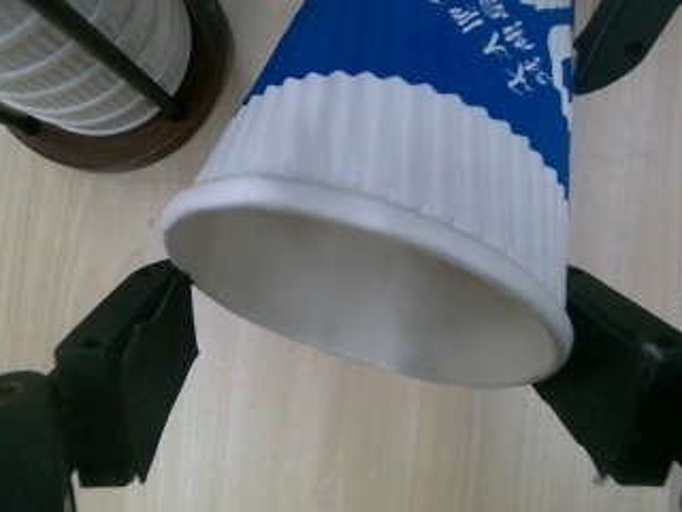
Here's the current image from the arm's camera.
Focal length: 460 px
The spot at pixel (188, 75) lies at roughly 190 mm from the camera.
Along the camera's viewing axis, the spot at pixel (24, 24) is 111 mm out.
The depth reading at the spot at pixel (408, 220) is 50 mm.
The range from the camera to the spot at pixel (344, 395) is 201 mm.
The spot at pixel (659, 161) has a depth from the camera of 205 mm.
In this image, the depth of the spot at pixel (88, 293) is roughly 199 mm.
